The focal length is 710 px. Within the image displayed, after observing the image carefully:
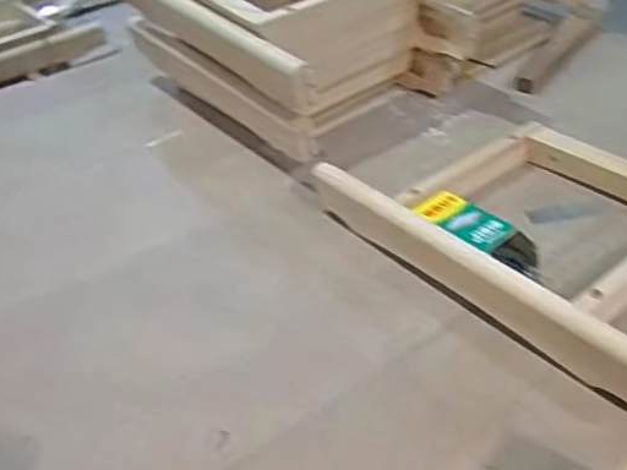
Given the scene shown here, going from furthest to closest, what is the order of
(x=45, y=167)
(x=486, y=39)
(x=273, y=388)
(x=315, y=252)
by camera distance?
(x=486, y=39) → (x=45, y=167) → (x=315, y=252) → (x=273, y=388)

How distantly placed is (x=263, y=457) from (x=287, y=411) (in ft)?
0.166

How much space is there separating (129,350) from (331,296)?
22.4cm

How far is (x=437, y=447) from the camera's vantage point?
641mm

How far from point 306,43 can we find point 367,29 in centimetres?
11.9

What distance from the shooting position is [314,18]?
3.234ft

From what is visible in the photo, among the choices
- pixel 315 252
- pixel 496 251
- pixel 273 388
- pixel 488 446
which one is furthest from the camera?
pixel 315 252

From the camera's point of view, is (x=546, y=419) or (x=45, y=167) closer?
(x=546, y=419)

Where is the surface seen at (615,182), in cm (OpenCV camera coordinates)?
(39.2, -6.8, 90.5)

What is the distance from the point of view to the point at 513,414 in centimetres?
66.6

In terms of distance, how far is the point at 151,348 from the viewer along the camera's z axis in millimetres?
766

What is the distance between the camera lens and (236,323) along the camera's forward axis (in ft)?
2.551

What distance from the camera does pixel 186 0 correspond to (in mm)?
1078

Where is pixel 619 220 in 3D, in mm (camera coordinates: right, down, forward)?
(381, -17, 869)

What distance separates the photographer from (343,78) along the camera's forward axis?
1.087 meters

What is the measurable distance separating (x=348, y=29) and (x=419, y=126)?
0.189m

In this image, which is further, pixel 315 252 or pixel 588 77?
pixel 588 77

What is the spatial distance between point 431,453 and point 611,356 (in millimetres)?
183

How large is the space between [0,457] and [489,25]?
1062 millimetres

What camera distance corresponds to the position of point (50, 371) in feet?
2.495

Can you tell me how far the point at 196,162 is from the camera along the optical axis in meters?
1.059

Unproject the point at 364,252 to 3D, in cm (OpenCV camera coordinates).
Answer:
(6.3, 2.2, 87.7)

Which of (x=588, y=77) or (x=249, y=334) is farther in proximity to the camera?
(x=588, y=77)
